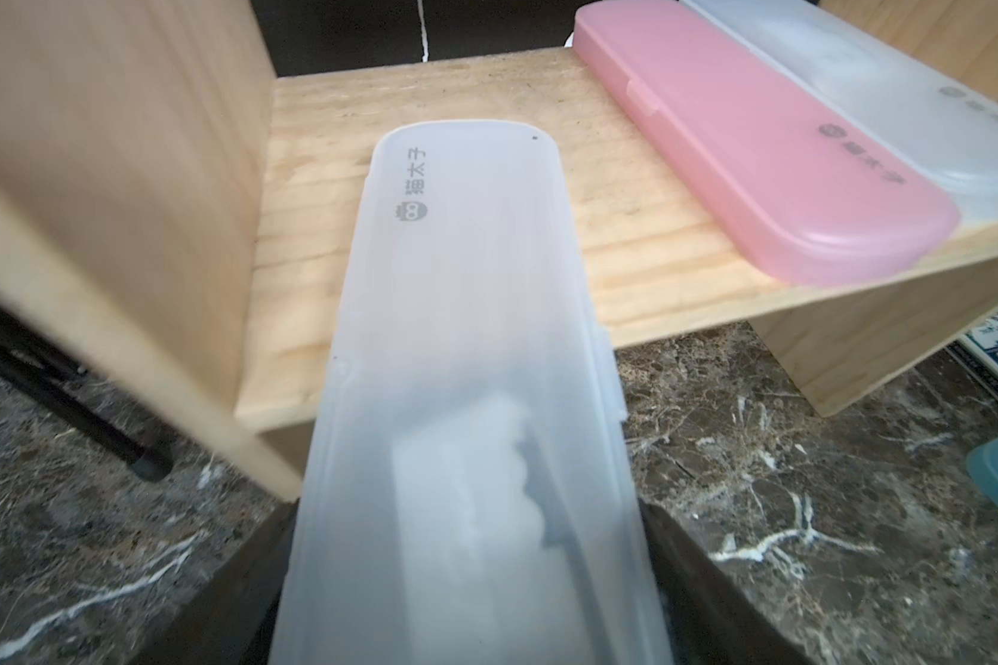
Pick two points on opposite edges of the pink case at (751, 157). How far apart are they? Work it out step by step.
Physical span ≈ 20.0 cm
Endpoints: (575, 29), (904, 268)
Span in pixels = √((904 - 575)² + (268 - 29)²) = 407 px
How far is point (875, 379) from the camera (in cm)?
28.9
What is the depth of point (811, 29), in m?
0.231
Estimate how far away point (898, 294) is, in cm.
26.5
